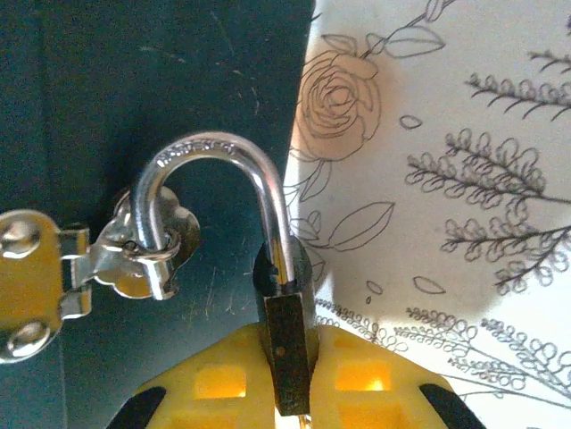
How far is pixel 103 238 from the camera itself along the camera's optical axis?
2.54 inches

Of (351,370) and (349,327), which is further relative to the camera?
(349,327)

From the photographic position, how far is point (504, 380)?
74mm

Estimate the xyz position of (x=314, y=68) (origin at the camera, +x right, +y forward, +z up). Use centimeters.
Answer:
(0.7, 8.6, 3.6)

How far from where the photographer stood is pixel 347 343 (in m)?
0.080

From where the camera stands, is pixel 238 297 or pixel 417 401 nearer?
pixel 417 401

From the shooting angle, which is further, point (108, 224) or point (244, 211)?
point (244, 211)

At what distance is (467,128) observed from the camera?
69mm

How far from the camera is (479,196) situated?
0.070 meters

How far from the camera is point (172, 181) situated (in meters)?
0.076

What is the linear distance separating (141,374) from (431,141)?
0.087m

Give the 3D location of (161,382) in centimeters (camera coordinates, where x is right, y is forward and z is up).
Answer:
(-2.4, 6.5, -3.2)

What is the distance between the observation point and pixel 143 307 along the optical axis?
0.257 feet

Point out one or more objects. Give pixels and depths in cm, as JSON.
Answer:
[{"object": "metal hasp", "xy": [134, 255], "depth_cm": 6.7}, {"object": "tiny dark padlock", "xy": [291, 357], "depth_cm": 7.6}]

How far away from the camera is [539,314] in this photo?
0.068m

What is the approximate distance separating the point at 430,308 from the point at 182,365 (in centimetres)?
5.6

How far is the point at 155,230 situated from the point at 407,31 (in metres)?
0.065

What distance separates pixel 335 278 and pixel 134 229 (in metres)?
0.052
